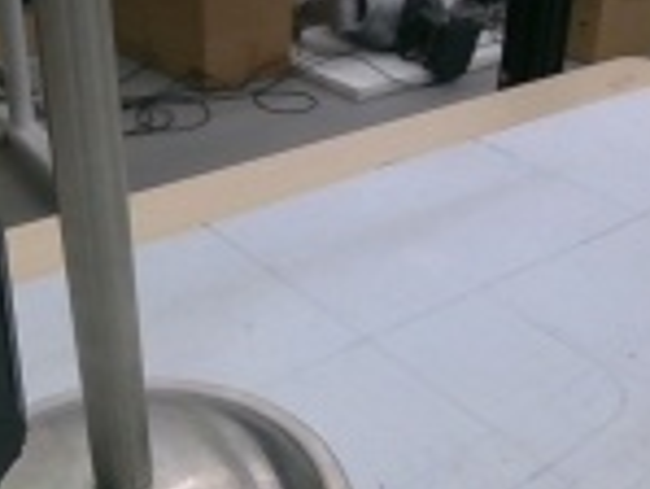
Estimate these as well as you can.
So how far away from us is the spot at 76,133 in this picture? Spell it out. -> Twenty-four centimetres.
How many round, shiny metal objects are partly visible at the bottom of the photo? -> Just one
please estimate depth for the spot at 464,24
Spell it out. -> Two hundred fifty-nine centimetres.
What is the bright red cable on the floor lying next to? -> The cable on the floor is black, not red, and it lies near a brown cardboard box.
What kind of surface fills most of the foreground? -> A pale tabletop with faint lines and a light wood-coloured edge
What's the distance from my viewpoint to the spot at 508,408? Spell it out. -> Thirty-seven centimetres.
